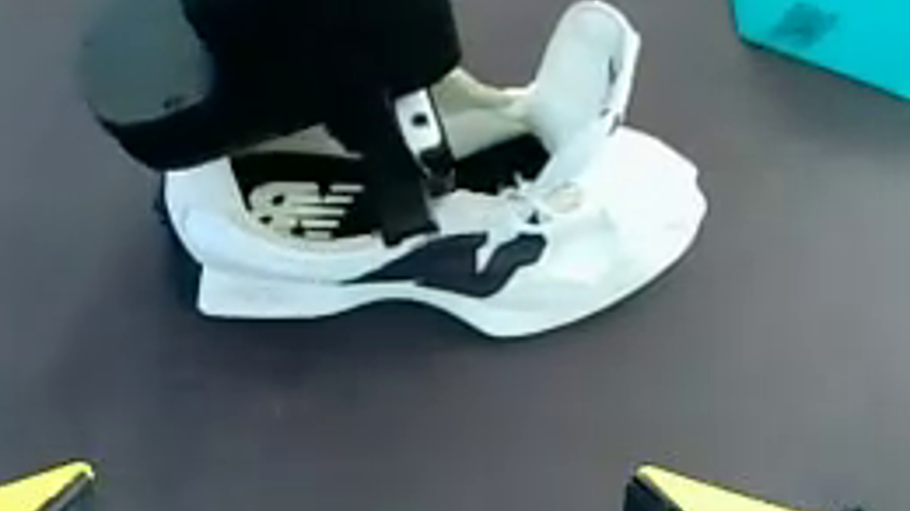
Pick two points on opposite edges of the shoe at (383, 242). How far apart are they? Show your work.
True size ~ 24.5 cm
Edges: (212, 314), (642, 135)
Apparent size = sqrt((642 - 212)**2 + (314 - 135)**2) = 466 px
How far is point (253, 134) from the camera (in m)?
0.215
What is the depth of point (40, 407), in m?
0.343
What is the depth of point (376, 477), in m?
0.354
